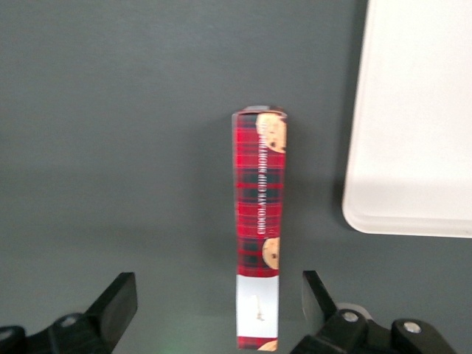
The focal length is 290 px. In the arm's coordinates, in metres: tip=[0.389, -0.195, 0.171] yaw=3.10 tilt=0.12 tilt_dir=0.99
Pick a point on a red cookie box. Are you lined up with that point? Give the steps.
Red cookie box: at (260, 220)
Where the gripper would land: (235, 187)
Error right in the image ≈ 0.027 m
Error up in the image ≈ -0.003 m
Image right, in the arm's axes = (cos(yaw), sin(yaw)) = (cos(3.10), sin(3.10)) = (-0.999, 0.042)
Image up, in the arm's axes = (-sin(yaw), cos(yaw)) = (-0.042, -0.999)
Move = error right · image right + error up · image up = 0.027 · (-0.999, 0.042) + (-0.003) · (-0.042, -0.999) = (-0.027, 0.004) m
Goal = tip + move = (0.389, -0.195) + (-0.027, 0.004) = (0.362, -0.191) m
Length of the move = √((-0.027)² + 0.004²) = 0.027 m
Lined up (within 0.02 m)? 0.027 ≥ 0.02, so no
